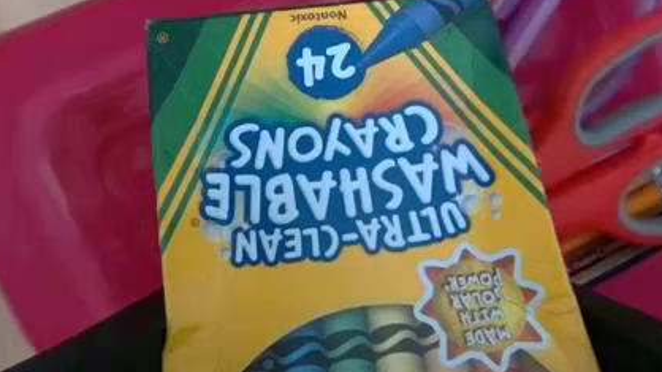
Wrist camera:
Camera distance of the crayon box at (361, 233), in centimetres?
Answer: Looks like 8.7cm.
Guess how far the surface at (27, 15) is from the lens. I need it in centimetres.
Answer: Its depth is about 14.3cm.
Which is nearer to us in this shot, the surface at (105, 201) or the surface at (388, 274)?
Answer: The surface at (388, 274) is nearer.
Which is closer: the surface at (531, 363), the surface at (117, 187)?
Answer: Closer: the surface at (531, 363)
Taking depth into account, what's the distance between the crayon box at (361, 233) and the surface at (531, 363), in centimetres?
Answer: 3.3cm or so.
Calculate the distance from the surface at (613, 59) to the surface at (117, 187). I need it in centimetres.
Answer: Best guess: 13.8cm.
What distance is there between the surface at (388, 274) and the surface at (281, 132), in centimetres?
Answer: It comes to 3.2cm.
